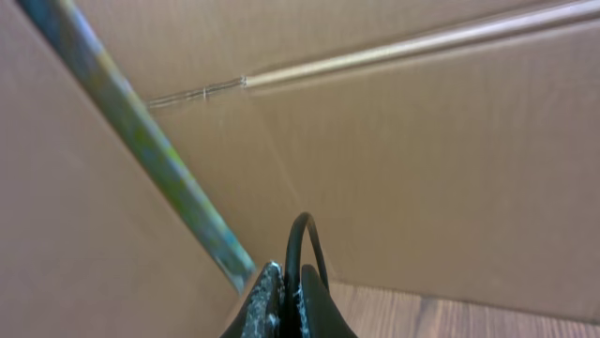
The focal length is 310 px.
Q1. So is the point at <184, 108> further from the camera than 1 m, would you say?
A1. no

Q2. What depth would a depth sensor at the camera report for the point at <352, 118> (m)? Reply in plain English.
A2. Relative to the camera, the point at <352, 118> sits at a depth of 0.350 m.

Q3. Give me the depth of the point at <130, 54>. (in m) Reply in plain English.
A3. The camera is separated from the point at <130, 54> by 0.427 m.

